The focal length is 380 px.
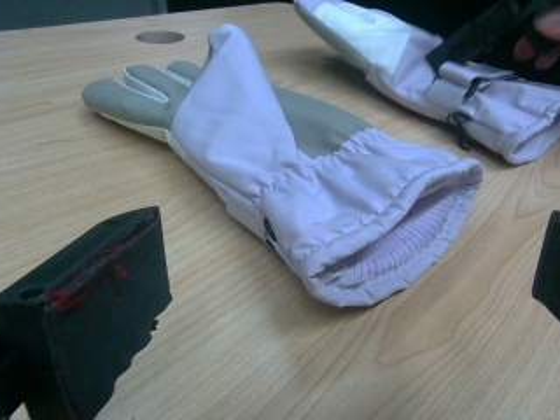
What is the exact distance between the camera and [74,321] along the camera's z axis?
0.197 feet

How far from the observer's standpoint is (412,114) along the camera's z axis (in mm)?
298

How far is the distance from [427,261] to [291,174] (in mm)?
74

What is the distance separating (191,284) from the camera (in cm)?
16.1

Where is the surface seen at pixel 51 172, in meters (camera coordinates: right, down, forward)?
(-0.124, -0.021, 0.219)

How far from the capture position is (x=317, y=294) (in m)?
0.133

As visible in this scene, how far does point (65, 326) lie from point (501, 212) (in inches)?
8.43

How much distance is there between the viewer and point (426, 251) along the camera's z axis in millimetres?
170

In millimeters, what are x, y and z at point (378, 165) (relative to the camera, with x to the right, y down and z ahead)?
(43, -19, 162)

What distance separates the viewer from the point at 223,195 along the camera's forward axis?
0.595ft

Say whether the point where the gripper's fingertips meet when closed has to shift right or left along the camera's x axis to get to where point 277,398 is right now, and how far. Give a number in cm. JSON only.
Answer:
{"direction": "left", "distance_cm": 2.1}

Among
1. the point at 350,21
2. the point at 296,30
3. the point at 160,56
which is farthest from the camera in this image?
the point at 296,30

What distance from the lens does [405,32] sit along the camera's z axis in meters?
0.307

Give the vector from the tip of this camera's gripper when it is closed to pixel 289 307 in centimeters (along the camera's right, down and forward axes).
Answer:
(-1.6, 3.1, 4.1)

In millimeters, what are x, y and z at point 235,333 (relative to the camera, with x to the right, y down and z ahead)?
(-16, 46, 143)

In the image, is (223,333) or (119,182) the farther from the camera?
(119,182)

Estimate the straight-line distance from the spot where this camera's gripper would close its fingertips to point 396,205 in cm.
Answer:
3.9

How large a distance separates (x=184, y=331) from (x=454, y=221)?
5.14 inches

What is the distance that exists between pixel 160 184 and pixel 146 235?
14.3 cm

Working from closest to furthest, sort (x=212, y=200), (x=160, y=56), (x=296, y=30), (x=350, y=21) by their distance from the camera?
(x=212, y=200) < (x=350, y=21) < (x=160, y=56) < (x=296, y=30)

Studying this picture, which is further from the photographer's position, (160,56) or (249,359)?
(160,56)

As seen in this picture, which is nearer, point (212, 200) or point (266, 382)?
point (266, 382)

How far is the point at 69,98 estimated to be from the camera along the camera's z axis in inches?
11.50

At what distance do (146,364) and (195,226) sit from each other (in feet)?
0.232

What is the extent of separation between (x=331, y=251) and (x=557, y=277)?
67 millimetres

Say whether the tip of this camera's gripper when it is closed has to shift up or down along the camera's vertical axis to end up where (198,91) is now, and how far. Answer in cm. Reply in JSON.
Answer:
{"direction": "up", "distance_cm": 7.2}

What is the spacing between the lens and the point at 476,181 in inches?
6.94
